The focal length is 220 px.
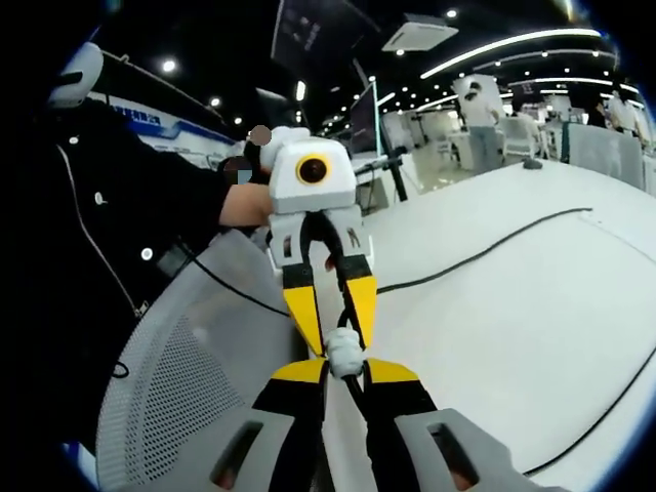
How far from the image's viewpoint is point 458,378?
15.2 cm

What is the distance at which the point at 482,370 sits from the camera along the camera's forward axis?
0.478ft

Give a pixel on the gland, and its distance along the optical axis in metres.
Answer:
[343, 355], 0.106 metres

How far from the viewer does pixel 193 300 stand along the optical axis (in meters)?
0.207

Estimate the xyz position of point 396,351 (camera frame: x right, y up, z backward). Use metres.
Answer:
(0.065, -0.106, -0.212)

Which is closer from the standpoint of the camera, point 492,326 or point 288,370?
point 288,370

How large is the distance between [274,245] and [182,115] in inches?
135.53

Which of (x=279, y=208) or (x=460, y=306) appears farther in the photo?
(x=460, y=306)

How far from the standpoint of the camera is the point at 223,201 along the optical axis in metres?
0.297

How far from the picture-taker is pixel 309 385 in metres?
0.076

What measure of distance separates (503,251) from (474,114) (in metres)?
3.646

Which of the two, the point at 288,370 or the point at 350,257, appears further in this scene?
the point at 350,257

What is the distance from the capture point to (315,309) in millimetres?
138

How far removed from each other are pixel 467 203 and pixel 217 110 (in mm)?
3876

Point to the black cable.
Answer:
[355, 394]

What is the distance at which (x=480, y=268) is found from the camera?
0.266m

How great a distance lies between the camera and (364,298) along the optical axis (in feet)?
0.481

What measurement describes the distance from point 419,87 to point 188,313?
5307mm

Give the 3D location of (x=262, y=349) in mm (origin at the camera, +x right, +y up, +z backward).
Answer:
(-90, -117, -238)
